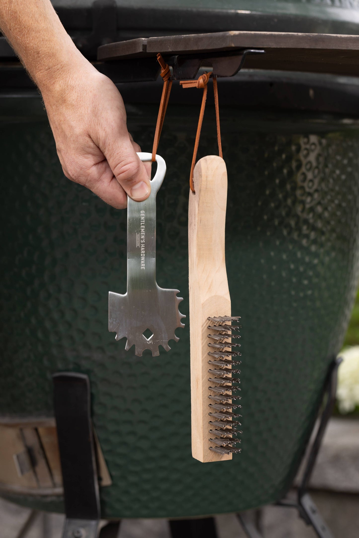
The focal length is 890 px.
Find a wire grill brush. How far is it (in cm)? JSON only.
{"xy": [212, 321], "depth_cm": 79.2}
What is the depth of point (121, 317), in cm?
82.9
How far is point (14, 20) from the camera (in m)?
0.778
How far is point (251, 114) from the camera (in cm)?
96.4
